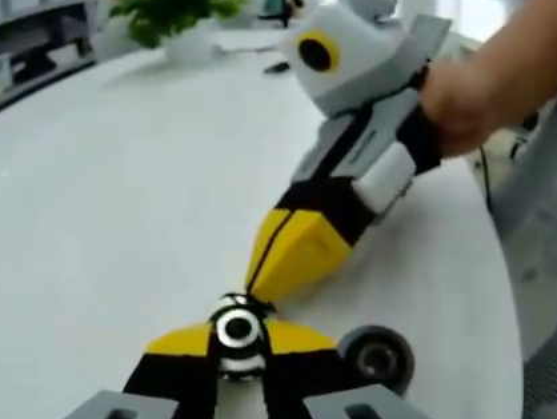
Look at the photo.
In the real scene, pixel column 148, row 242 and the metal wheel at pixel column 239, row 328 are separated by 10.0 centimeters, point to point.
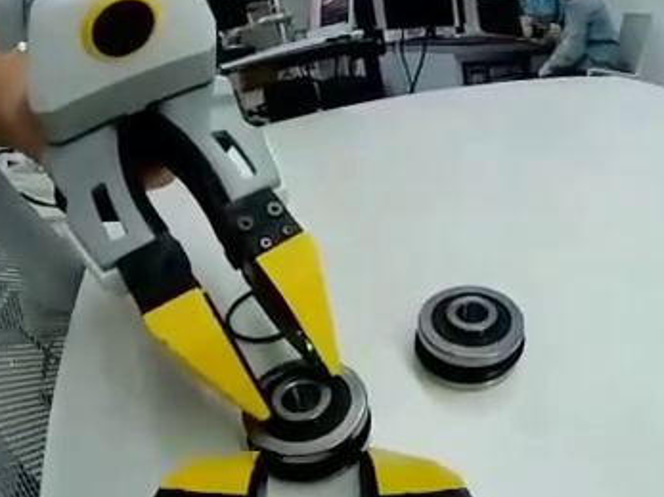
In the real scene, pixel column 303, row 457 and pixel column 508, row 64 are separated by 229.4 centimeters, point to point.
